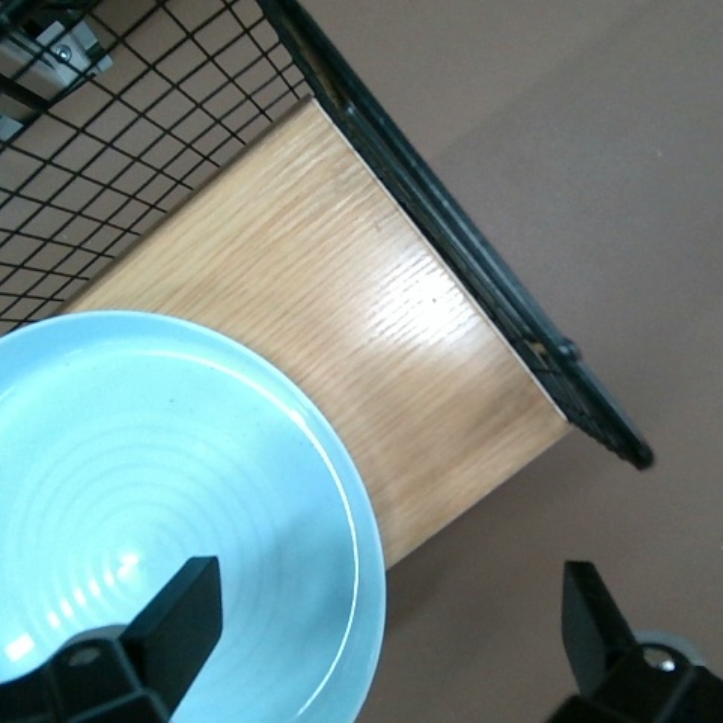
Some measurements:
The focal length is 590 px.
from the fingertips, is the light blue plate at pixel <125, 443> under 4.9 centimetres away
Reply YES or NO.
NO

